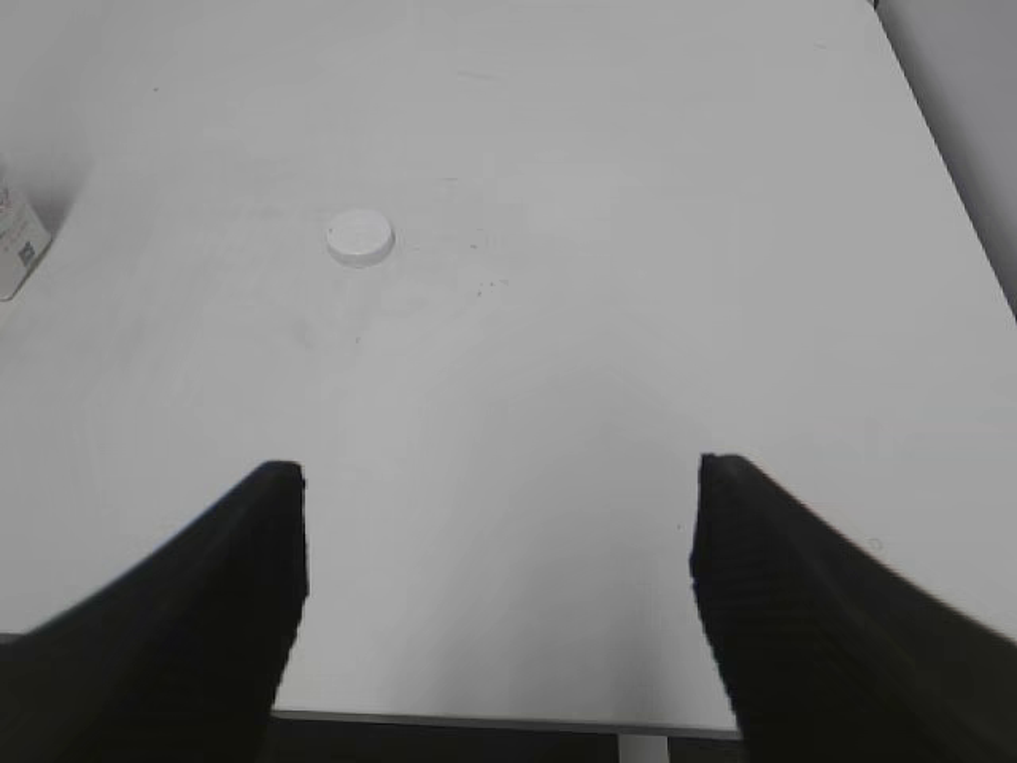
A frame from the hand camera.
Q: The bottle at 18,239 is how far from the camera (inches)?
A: 17.3 inches.
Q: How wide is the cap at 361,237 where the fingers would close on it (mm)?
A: roughly 42 millimeters
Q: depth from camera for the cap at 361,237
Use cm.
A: It's 47.2 centimeters away.
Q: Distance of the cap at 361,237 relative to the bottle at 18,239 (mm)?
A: 188 millimeters or so.
